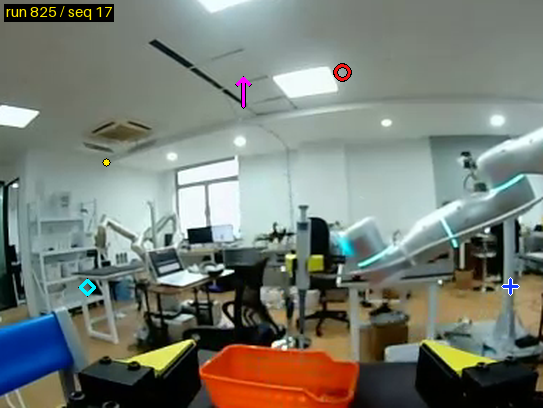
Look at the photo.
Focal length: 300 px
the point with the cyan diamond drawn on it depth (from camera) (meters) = 4.2
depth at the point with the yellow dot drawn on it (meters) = 5.0
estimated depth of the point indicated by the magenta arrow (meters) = 3.0
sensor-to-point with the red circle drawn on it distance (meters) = 2.9
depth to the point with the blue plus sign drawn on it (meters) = 1.7
